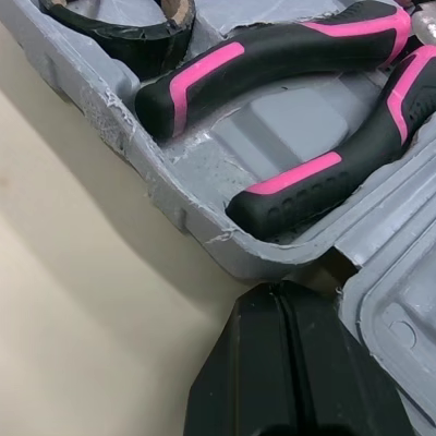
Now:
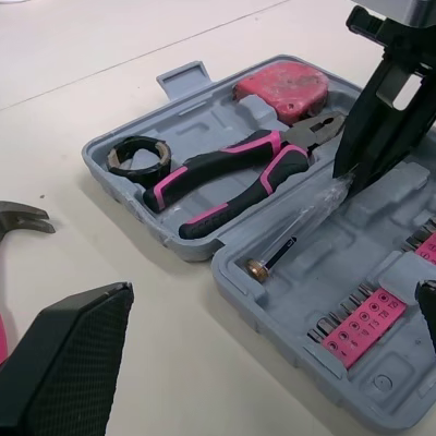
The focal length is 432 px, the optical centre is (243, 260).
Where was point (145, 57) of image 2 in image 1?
out of view
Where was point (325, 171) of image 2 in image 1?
out of view
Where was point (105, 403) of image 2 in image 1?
on the gripper
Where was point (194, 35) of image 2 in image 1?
out of view
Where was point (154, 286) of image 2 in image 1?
[158, 336]
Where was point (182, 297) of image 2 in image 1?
hidden
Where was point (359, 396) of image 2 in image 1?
out of view
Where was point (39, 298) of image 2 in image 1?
out of view
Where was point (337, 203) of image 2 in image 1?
out of view
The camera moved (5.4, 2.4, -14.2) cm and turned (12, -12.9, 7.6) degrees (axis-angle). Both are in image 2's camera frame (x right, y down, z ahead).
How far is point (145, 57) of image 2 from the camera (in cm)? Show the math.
Same point in image 1: out of view, so can't triangulate
Depth ≈ 40.1 cm
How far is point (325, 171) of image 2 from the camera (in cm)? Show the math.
Same point in image 1: out of view, so can't triangulate
Depth ≈ 26.3 cm
